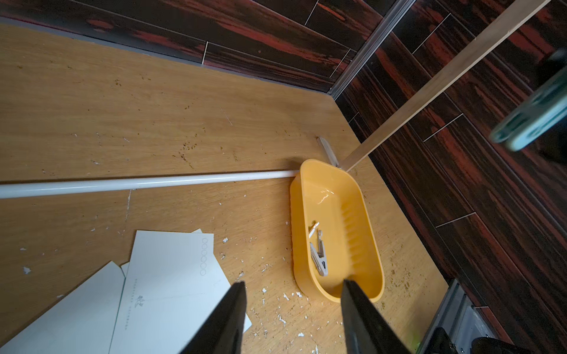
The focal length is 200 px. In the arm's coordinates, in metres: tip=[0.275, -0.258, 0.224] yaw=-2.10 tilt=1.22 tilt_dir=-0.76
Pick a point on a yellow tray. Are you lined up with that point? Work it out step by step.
Yellow tray: pixel (327, 201)
Where the gripper would land if lowered straight down: (197, 328)
Offset right in the picture ≈ 0.221 m
Offset up in the picture ≈ 0.231 m
Picture right, in the arm's axes = (cos(yaw), sin(yaw)) = (cos(-2.10), sin(-2.10)) = (-0.505, -0.863)
Picture up, in the arm's axes = (-sin(yaw), cos(yaw)) = (0.863, -0.505)
Move = offset right × picture right + offset up × picture up = 0.221 × (-0.505, -0.863) + 0.231 × (0.863, -0.505) = (0.088, -0.307) m
New position = tip + move = (0.275, -0.258) + (0.088, -0.307) = (0.363, -0.565) m
Distance to move = √(0.088² + (-0.307)²) = 0.319 m
Lined up (within 0.02 m)? 0.319 ≥ 0.02, so no
